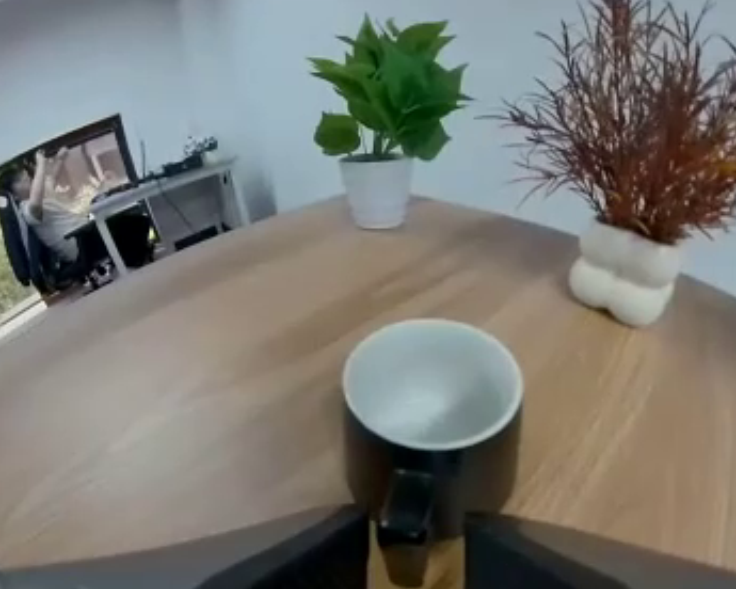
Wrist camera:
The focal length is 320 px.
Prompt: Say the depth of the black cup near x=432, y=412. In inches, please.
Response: approx. 5.7 in

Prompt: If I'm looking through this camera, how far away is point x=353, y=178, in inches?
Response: approx. 18.0 in

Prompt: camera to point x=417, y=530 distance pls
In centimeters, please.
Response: approx. 8.7 cm

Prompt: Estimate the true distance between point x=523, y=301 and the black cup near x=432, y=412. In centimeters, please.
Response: approx. 19.2 cm

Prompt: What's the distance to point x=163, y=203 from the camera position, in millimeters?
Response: approx. 2780 mm

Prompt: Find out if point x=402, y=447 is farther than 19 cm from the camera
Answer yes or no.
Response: no

